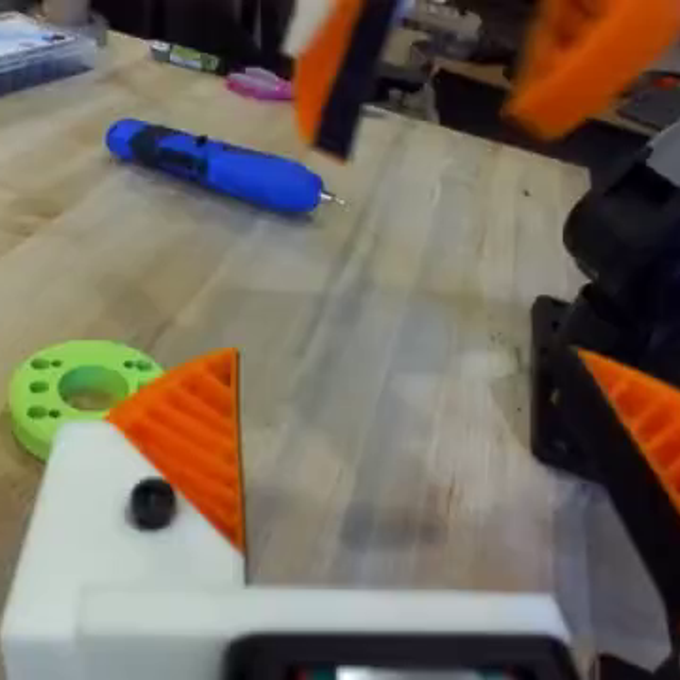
Query: The screwdriver — real length?
Options: 0.208m | 0.332m | 0.130m | 0.082m
Result: 0.208m
Query: Would a 0.019m slot accommodate the screwdriver widthwise?
Options: No | Yes
Result: No
